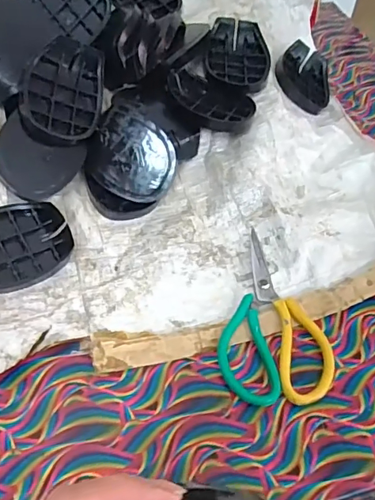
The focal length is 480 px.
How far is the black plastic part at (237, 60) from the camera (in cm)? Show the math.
Endpoints: (242, 20), (242, 92)
True span ≈ 9.5 cm
Span in pixels = 92 - 20 = 72 px
Distance = focal length · true span / span in pixels = 480 · 9.5 / 72 = 63.3 cm
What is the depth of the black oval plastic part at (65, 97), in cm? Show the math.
Endpoints: (60, 36), (60, 145)
True span ≈ 12.2 cm
Span in pixels = 145 - 36 = 109 px
Distance = focal length · true span / span in pixels = 480 · 12.2 / 109 = 53.7 cm
